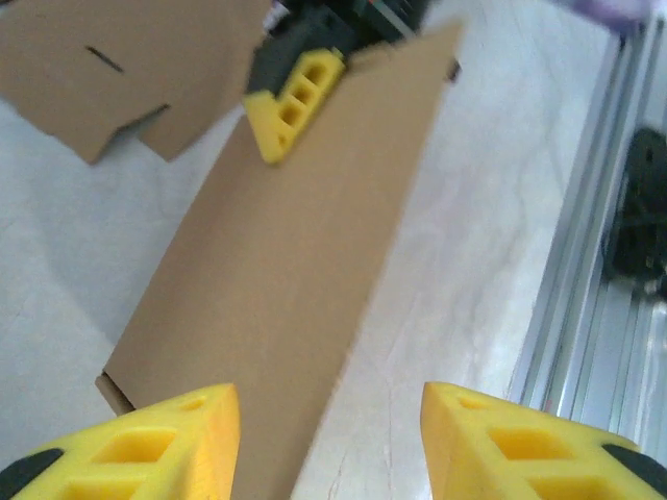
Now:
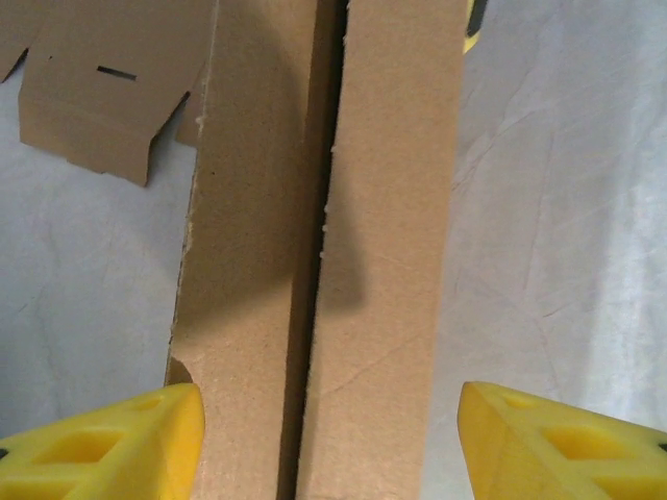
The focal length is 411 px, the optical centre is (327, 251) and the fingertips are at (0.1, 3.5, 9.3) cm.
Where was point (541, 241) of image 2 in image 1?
[408, 324]
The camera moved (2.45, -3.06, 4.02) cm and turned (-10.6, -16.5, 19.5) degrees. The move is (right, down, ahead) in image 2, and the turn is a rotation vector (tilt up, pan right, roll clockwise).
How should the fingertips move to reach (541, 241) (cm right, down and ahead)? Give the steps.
In image 1: (408, 324)
Lens distortion: small
Without the rotation = (408, 324) rotated by (10.6, 16.5, -19.5) degrees = (548, 196)
Disparity in y = 196 - 241 = -45 px
Pixels from centre = 196 - 251 = -55 px
Depth = (focal length * move down - pixels from centre * move ahead) / disparity = (411 * (-3.06) - (-55) * 4.02) / (-45) = (-1257.66 - (-221.1)) / (-45) = -1036.56 / (-45) = 23.0 cm
Right of the camera = (x - centre x) * depth / focal length = (541 - 327) * 23.0 / 411 = 12.0 cm
Down from the camera = (y - centre y) * depth / focal length = (241 - 251) * 23.0 / 411 = -0.6 cm
Offset = (right, down, depth) - fingertips = (12.0, -0.6, 23.0) - (0.1, 3.5, 9.3) = (11.9, -4.1, 13.7) cm
Between the fingers? no
